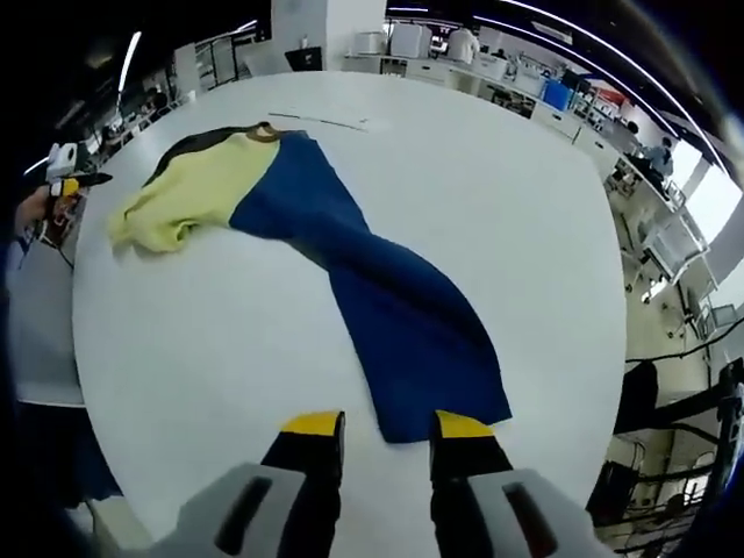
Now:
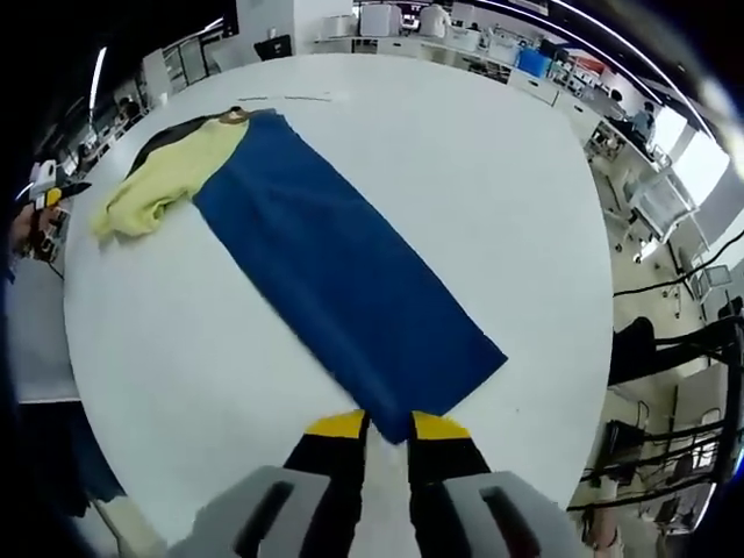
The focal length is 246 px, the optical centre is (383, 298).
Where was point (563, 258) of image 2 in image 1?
[580, 318]
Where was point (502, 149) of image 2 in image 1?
[530, 198]
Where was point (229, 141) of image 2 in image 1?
[259, 162]
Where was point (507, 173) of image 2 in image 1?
[534, 226]
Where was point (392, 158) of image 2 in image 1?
[425, 204]
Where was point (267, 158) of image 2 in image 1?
[299, 189]
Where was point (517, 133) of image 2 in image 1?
[544, 178]
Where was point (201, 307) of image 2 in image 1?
[227, 344]
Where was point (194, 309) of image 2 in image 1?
[219, 345]
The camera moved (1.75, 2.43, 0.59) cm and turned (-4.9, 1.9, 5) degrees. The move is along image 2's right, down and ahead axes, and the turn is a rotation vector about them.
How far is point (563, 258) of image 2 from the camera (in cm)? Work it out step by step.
Same point in image 1: (580, 318)
Lens distortion: too large to triangulate
Estimated depth ~ 18.2 cm
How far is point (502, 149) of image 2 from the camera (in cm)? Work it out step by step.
Same point in image 1: (530, 198)
Lens distortion: too large to triangulate
Estimated depth ~ 25.7 cm
